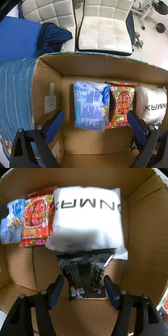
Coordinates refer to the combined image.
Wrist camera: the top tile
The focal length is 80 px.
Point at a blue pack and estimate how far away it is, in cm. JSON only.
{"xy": [91, 105], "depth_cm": 14.2}
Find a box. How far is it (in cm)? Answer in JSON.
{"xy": [107, 67], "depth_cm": 11.9}
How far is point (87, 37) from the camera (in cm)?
50.3
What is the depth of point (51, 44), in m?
0.42
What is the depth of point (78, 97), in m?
0.14
